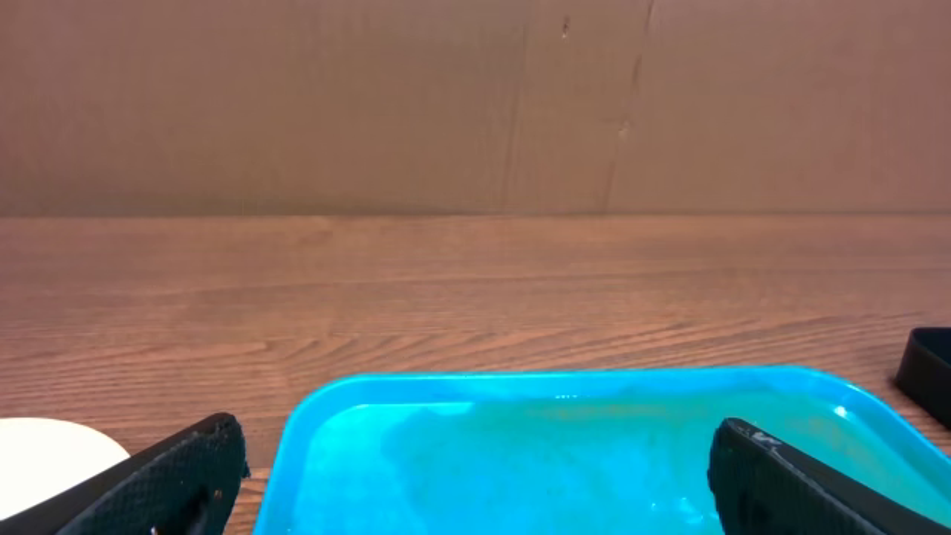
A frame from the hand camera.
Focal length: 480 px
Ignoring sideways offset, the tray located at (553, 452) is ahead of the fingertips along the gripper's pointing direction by 6.0 in.
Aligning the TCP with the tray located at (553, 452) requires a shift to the right.
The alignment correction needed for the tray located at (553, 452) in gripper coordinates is 1.9 in right and 6.5 in down.
